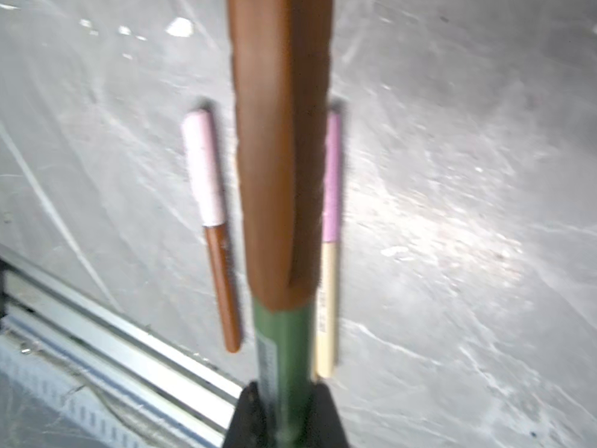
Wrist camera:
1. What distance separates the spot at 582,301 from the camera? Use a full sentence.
The distance between the lens and the spot at 582,301 is 180 mm.
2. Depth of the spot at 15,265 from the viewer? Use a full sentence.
The distance from the camera to the spot at 15,265 comes out to 315 mm.
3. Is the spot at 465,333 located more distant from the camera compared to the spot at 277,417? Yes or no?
Yes
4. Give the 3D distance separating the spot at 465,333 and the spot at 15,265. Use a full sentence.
From the spot at 465,333 to the spot at 15,265 it is 323 mm.
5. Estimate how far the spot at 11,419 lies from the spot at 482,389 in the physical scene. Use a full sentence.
Going straight from the spot at 482,389 to the spot at 11,419 covers 418 mm.
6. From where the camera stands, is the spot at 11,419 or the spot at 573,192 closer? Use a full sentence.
Of the spot at 11,419 and the spot at 573,192, the shallower in depth is the spot at 573,192.
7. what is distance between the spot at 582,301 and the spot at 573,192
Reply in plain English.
Straight-line distance, the spot at 582,301 to the spot at 573,192: 46 mm.
